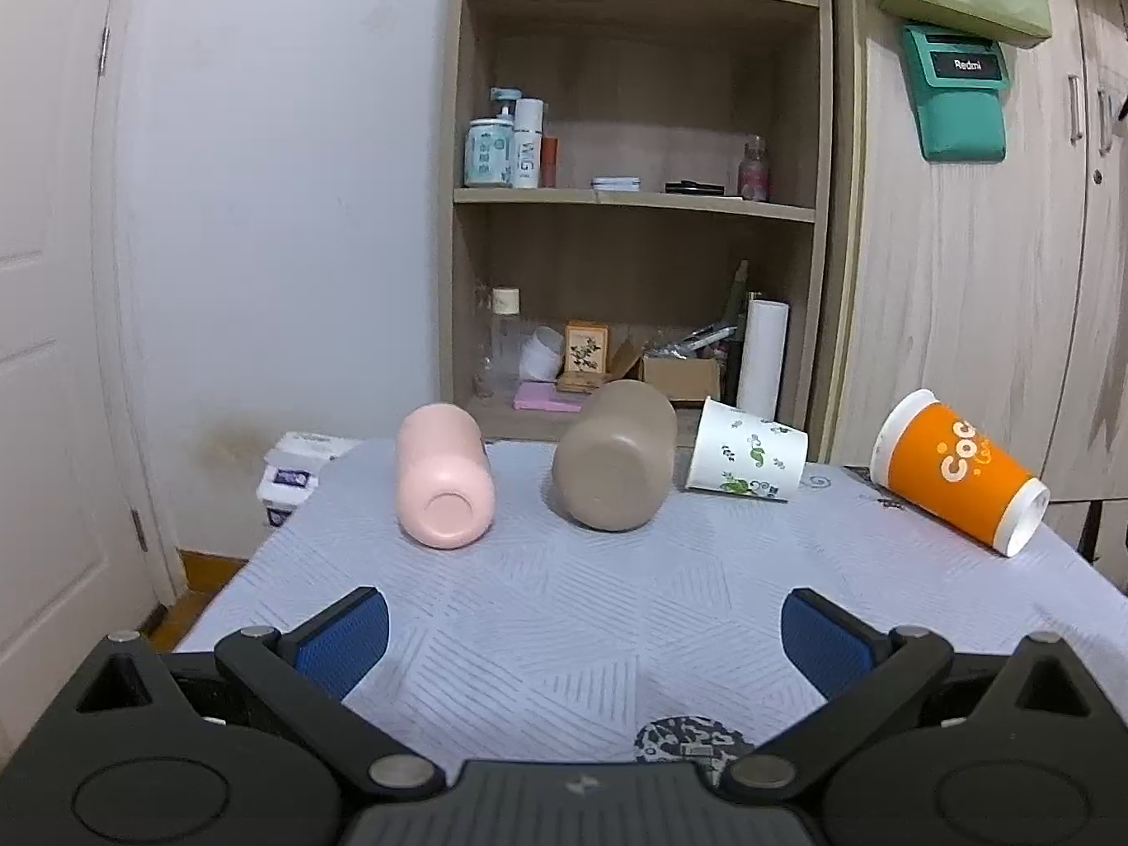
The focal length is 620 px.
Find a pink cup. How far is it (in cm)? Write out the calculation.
Position in the image: (444, 478)
Endpoints: (397, 476), (491, 476)
Span in the image = 491 − 397 = 94 px
Physical span ≈ 5.5 cm
Depth = focal length × physical span / span in the image = 620 × 5.5 / 94 = 36.3 cm
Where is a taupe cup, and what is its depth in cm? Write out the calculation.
Position in the image: (613, 459)
Endpoints: (557, 449), (674, 461)
Span in the image = √((674 − 557)² + (461 − 449)²) = 118 px
Physical span ≈ 7.2 cm
Depth = focal length × physical span / span in the image = 620 × 7.2 / 118 = 37.8 cm
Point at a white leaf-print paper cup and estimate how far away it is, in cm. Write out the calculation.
Position in the image: (742, 452)
Endpoints: (740, 495), (758, 417)
Span in the image = √((758 − 740)² + (495 − 417)²) = 80 px
Physical span ≈ 5.8 cm
Depth = focal length × physical span / span in the image = 620 × 5.8 / 80 = 45.0 cm
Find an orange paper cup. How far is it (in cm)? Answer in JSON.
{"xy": [930, 456], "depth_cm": 40.6}
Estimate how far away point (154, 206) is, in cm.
102.9
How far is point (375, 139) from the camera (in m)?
1.005
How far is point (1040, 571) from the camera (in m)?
0.345
